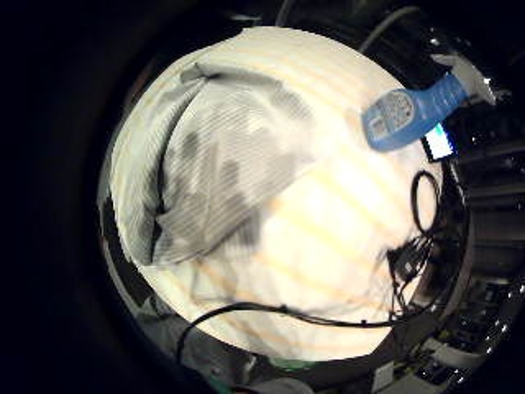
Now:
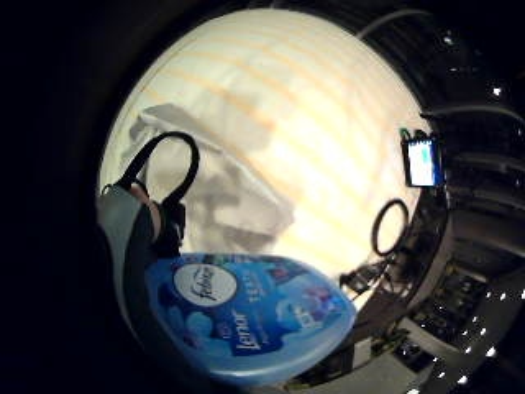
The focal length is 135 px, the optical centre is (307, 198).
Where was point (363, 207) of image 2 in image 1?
[398, 170]
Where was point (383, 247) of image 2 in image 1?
[422, 221]
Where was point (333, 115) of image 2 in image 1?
[357, 96]
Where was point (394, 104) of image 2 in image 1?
hidden
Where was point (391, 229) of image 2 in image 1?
[426, 203]
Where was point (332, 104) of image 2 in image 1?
[354, 89]
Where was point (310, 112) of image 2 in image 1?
[339, 91]
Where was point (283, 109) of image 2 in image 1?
[317, 87]
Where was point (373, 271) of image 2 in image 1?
[419, 248]
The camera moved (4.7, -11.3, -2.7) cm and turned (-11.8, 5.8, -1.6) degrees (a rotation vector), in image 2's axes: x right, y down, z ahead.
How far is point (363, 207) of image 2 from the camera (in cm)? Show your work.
Same point in image 1: (398, 170)
Lens distortion: too large to triangulate
Depth ≈ 24.9 cm
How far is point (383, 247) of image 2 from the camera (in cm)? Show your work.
Same point in image 1: (422, 221)
Lens distortion: too large to triangulate
Depth ≈ 28.9 cm
